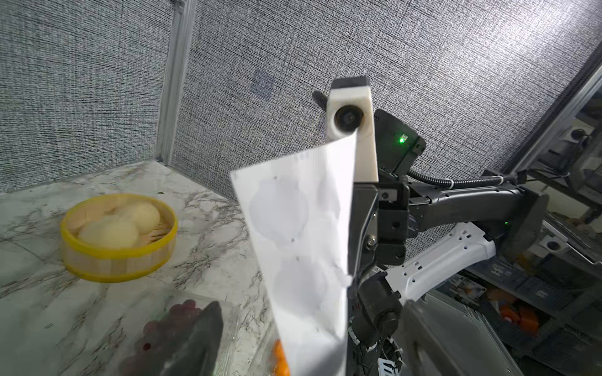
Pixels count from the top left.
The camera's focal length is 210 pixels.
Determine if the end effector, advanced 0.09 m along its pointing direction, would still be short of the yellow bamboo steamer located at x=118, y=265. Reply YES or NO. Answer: YES
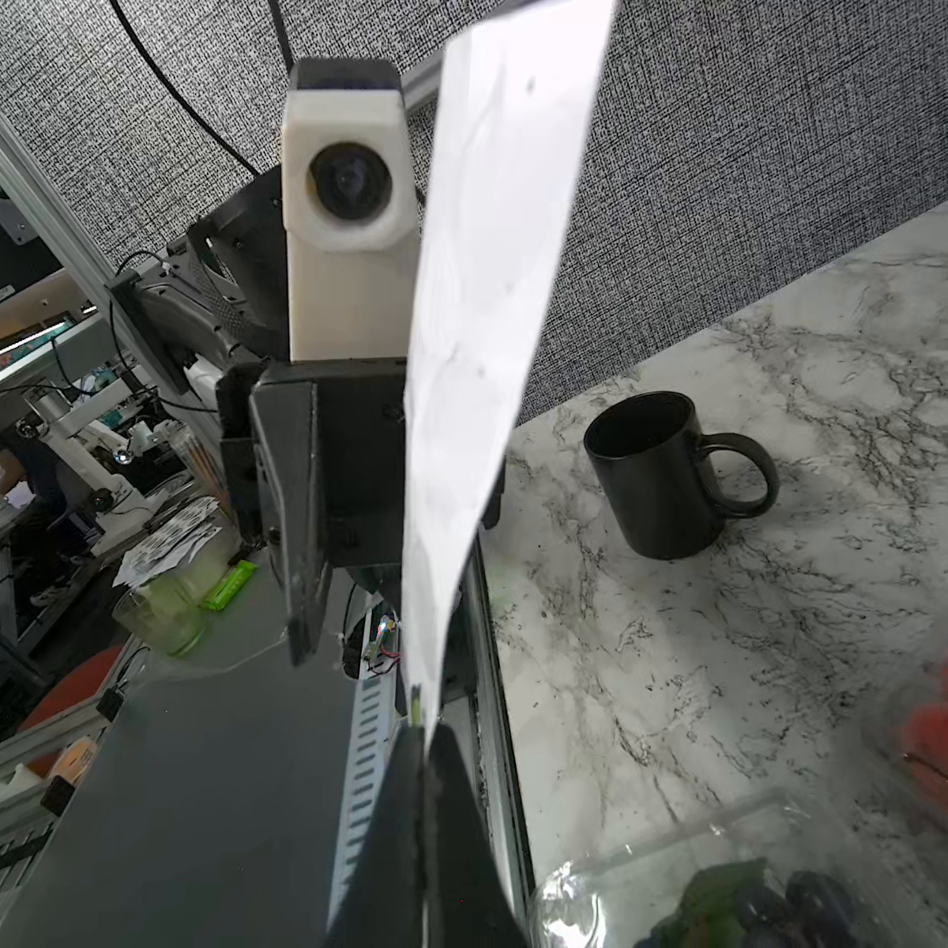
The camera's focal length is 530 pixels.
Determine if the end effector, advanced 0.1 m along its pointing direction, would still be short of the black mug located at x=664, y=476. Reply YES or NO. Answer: YES
